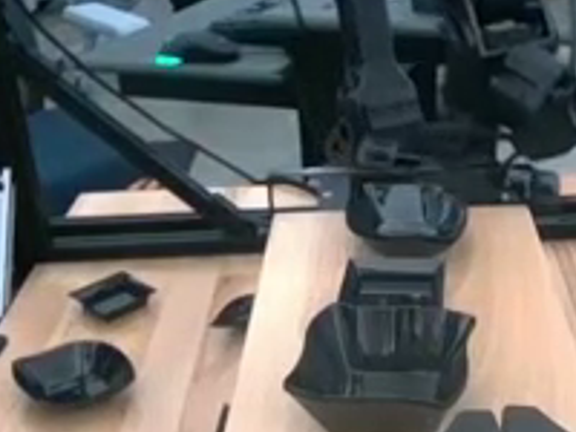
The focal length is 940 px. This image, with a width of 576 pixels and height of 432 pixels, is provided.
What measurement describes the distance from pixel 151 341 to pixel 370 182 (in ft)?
0.841

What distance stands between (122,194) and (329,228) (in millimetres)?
497

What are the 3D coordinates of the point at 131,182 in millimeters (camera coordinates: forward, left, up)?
(1306, 205, 42)

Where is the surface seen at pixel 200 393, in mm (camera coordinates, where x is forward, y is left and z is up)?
(774, 70, -146)

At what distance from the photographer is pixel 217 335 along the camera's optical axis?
33.48 inches

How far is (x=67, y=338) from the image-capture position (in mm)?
869

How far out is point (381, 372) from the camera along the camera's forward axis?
463mm

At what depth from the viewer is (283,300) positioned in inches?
23.65

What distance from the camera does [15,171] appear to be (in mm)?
973

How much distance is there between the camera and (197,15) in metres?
1.628

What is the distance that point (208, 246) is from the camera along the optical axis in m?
0.998

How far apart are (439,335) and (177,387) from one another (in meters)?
0.355

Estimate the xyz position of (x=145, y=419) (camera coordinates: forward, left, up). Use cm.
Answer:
(74.8, 11.0, -16.1)

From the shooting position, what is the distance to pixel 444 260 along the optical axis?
0.631 meters

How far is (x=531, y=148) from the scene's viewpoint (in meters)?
0.730

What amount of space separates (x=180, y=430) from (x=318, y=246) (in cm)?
18.8

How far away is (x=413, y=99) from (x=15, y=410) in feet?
1.493

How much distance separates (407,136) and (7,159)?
1.312 feet
